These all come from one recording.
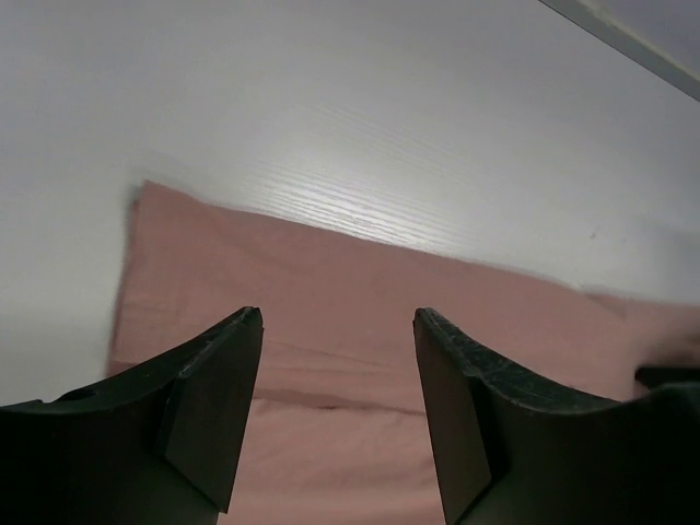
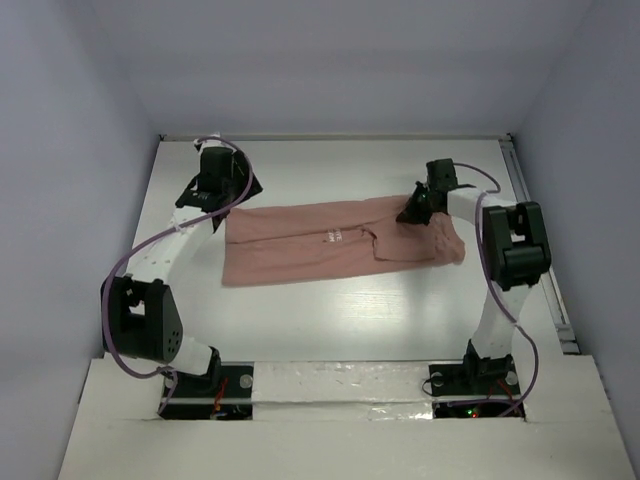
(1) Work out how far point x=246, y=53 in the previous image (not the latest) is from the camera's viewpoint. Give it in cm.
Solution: 29.6 centimetres.
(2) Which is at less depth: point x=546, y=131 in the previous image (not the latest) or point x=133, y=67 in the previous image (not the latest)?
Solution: Point x=133, y=67 in the previous image (not the latest).
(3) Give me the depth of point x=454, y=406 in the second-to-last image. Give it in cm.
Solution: 9.3 centimetres.
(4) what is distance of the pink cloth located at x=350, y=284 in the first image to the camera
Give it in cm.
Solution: 32.0 centimetres.
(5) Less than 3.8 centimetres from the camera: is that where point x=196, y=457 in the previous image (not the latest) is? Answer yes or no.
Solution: No.
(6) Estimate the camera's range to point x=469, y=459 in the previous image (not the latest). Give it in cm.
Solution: 8.1 centimetres.
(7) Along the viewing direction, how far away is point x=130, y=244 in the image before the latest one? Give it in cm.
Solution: 27.0 centimetres.
